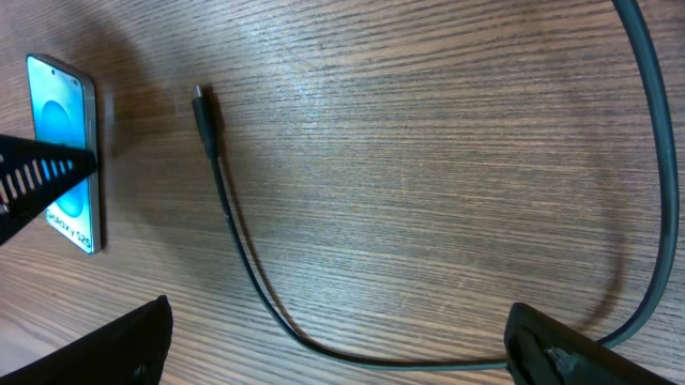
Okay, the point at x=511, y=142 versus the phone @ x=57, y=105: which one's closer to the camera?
the point at x=511, y=142
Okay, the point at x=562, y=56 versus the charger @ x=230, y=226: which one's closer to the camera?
the point at x=562, y=56
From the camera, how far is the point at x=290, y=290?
Roughly 20.7 centimetres.
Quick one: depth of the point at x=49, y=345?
40.5 centimetres, roughly.
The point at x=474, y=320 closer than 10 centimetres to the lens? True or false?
false
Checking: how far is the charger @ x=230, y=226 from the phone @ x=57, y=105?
16.4 centimetres
